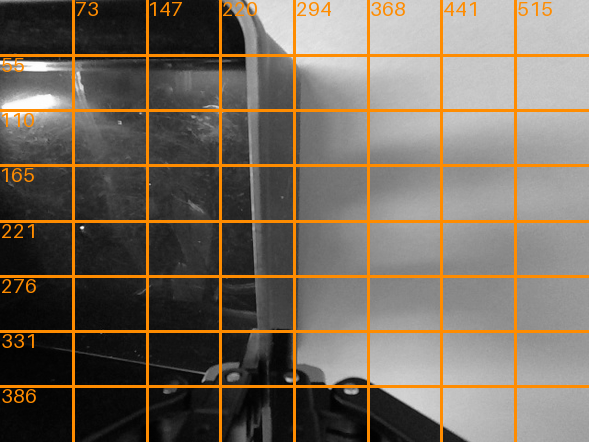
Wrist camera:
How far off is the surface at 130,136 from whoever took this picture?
roughly 0.223 meters
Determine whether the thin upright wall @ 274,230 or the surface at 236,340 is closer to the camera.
the thin upright wall @ 274,230
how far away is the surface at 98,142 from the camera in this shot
roughly 0.228 meters
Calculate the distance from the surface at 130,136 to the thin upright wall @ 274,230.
roughly 0.149 meters
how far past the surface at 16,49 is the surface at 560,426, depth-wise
roughly 0.051 meters
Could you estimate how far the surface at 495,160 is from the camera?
roughly 0.204 meters
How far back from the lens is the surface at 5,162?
roughly 0.246 meters
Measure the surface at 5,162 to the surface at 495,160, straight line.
roughly 0.321 meters
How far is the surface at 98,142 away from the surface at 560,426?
roughly 0.369 meters
